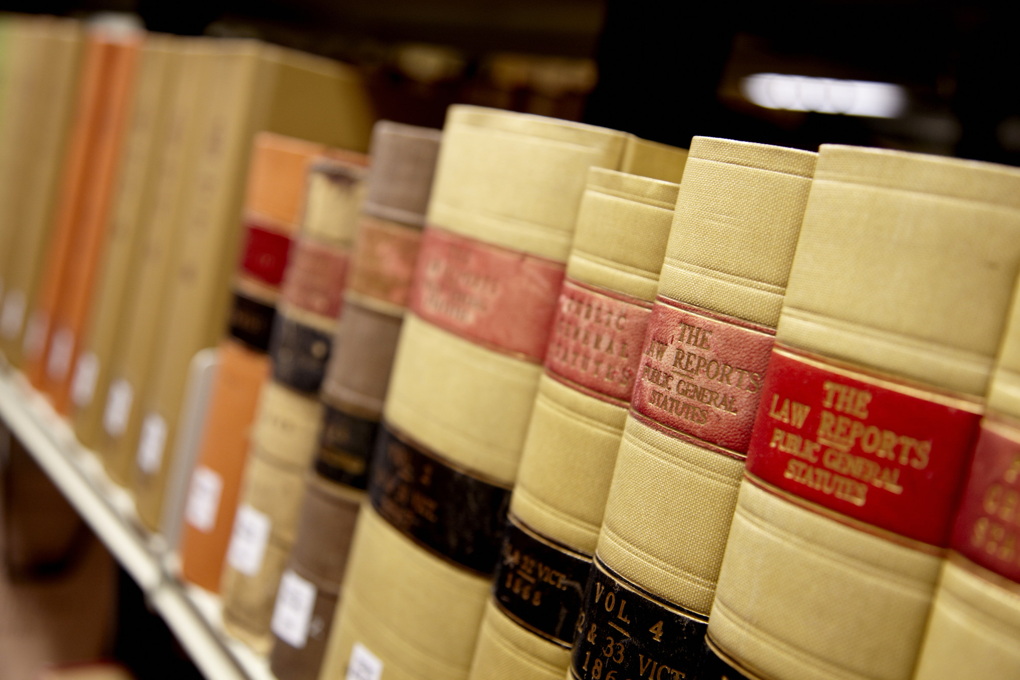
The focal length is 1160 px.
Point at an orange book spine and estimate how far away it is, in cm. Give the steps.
Position in the image: (91, 223)
Opposite edges: (57, 410), (137, 33)
Span in pixels = √((137 − 57)² + (410 − 33)²) = 385 px
Actual span ≈ 24.4 cm
Depth = focal length × actual span ÷ span in pixels = 1160 × 24.4 ÷ 385 = 73.5 cm
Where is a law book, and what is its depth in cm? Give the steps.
Position in the image: (295, 374)
Opposite edges: (242, 635), (348, 154)
Span in pixels = √((348 − 242)² + (635 − 154)²) = 493 px
Actual span ≈ 22.3 cm
Depth = focal length × actual span ÷ span in pixels = 1160 × 22.3 ÷ 493 = 52.5 cm
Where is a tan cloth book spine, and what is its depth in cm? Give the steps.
Position in the image: (218, 212)
Opposite edges: (141, 514), (300, 53)
Span in pixels = √((300 − 141)² + (514 − 53)²) = 488 px
Actual span ≈ 26.1 cm
Depth = focal length × actual span ÷ span in pixels = 1160 × 26.1 ÷ 488 = 62.0 cm
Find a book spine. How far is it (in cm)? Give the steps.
Position in the image: (246, 342)
Opposite edges: (200, 583), (285, 140)
Span in pixels = √((285 − 200)² + (583 − 140)²) = 451 px
Actual span ≈ 22.2 cm
Depth = focal length × actual span ÷ span in pixels = 1160 × 22.2 ÷ 451 = 57.1 cm
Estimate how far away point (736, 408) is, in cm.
36.6
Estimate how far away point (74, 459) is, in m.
0.707
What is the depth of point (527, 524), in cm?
41.4
